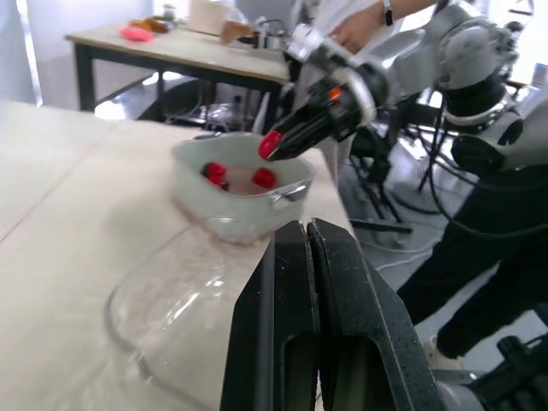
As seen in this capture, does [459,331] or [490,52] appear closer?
[490,52]

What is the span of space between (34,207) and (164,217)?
147 mm

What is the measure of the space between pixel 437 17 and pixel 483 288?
0.898 metres

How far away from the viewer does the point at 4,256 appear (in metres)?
0.318

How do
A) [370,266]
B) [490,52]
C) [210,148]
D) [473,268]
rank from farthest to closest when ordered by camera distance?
[473,268], [210,148], [490,52], [370,266]

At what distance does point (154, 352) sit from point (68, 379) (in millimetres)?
59

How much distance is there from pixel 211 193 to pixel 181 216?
8.3cm

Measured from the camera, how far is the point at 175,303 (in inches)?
12.05

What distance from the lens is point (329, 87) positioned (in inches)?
12.35

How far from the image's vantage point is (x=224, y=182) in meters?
0.440

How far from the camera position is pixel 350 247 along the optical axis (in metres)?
0.074

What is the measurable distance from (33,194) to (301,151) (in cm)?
33.0

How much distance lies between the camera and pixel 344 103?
1.010 feet

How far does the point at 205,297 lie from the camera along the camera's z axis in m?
0.320

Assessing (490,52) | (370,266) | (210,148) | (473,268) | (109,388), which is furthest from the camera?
(473,268)

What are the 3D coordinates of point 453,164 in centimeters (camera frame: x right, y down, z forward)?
(22.6, -5.2, 42.6)

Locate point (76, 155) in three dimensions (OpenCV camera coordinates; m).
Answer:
(-0.299, -0.076, 0.502)

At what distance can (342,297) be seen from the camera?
6.1cm

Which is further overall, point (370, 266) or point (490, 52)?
point (490, 52)

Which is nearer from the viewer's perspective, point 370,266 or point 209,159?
point 370,266

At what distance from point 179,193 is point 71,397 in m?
0.230

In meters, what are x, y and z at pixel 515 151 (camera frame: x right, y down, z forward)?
(0.240, -0.054, 0.333)

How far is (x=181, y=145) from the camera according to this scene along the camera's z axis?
0.426m
